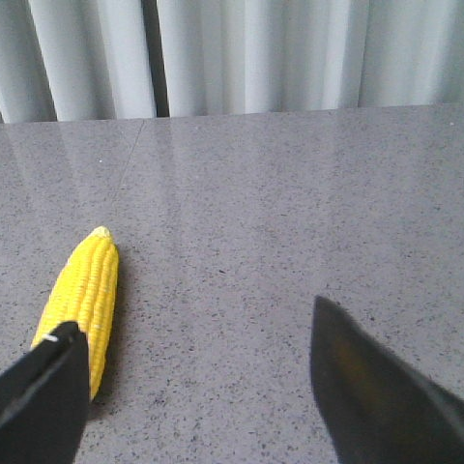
Q: How far off are the gripper fingertips from the corn (cm)? Number only.
A: 23.4
